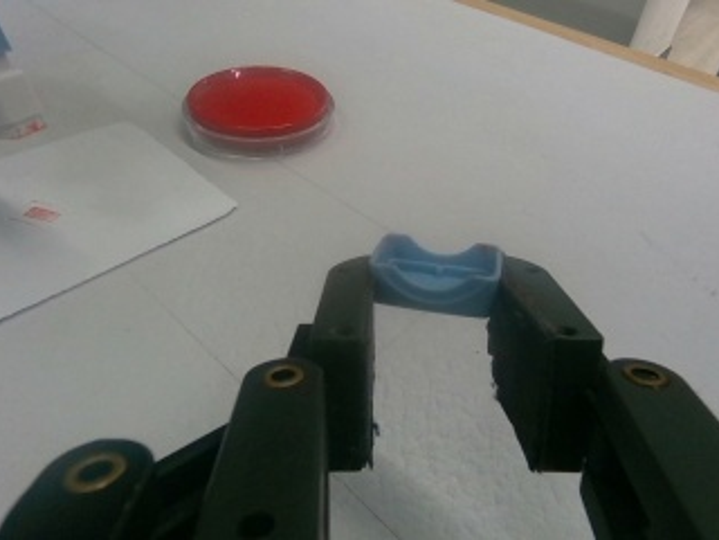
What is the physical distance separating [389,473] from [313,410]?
3.53 inches

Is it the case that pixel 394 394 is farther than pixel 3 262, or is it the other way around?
pixel 3 262

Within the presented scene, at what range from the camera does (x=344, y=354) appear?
7.2cm

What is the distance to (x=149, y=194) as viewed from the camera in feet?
0.742

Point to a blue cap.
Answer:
(437, 277)

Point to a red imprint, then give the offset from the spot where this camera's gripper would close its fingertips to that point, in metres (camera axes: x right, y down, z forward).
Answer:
(39, 210), offset (-0.152, -0.032, 0.104)

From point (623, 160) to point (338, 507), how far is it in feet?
0.792

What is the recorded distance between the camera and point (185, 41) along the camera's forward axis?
351mm

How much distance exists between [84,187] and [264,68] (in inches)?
4.86

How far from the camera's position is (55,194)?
0.223 metres

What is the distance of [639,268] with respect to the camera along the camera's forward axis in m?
0.205

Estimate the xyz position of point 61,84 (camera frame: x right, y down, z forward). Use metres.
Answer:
(-0.174, -0.109, 0.297)

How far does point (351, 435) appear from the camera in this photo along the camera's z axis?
72 mm

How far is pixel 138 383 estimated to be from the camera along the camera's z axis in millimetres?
158

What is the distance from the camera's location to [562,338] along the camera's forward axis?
0.221ft

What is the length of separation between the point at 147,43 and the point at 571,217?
0.304 meters

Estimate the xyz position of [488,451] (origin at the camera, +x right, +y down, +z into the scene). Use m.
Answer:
(0.039, 0.055, 0.145)

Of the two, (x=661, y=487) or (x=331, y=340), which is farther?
(x=331, y=340)

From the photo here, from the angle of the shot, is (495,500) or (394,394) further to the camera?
(394,394)
